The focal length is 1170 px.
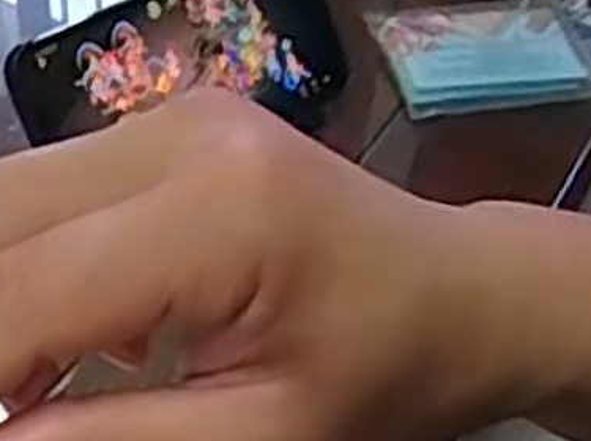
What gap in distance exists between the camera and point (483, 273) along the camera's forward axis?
240 mm

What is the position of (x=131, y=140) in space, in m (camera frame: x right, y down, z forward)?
(-0.031, -0.015, 0.225)

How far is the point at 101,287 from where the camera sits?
0.202 m

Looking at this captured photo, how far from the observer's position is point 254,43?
1.736ft

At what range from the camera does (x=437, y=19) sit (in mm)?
615

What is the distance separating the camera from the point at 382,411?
228 millimetres

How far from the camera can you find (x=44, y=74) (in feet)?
1.530

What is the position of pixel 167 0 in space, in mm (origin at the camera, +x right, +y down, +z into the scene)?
(-54, -92, 497)

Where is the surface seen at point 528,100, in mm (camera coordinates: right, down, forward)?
(115, -59, 591)

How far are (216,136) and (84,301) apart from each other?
0.134 ft

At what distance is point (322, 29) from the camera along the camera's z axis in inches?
21.54

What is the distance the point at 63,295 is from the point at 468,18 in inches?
17.73

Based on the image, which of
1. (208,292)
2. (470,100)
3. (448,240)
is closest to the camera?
(208,292)

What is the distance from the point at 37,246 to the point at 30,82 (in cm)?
26.6

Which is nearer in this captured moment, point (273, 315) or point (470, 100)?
point (273, 315)

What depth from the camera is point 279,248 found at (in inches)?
8.23

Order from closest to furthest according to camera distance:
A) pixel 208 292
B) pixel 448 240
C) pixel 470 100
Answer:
pixel 208 292 → pixel 448 240 → pixel 470 100

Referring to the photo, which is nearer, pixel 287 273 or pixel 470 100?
pixel 287 273

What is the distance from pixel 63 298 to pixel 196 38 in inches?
12.67

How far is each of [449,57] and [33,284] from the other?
16.64 inches

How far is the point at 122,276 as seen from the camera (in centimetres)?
20.3

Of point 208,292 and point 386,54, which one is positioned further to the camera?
point 386,54

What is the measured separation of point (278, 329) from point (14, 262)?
49 millimetres
